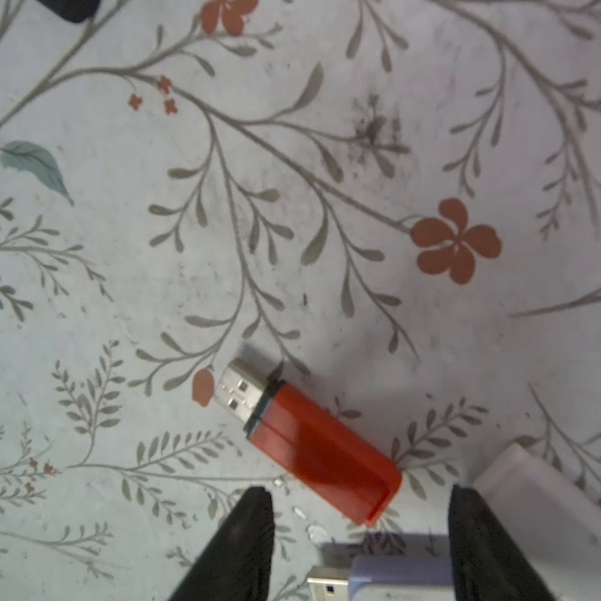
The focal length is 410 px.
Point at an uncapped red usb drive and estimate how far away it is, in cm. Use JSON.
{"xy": [318, 449], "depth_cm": 10.3}
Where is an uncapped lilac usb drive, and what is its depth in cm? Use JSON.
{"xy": [391, 571], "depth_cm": 10.6}
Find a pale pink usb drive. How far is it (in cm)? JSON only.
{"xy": [570, 524], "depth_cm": 9.0}
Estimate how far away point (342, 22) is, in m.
0.092
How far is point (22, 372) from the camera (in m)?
0.134
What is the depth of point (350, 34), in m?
0.092
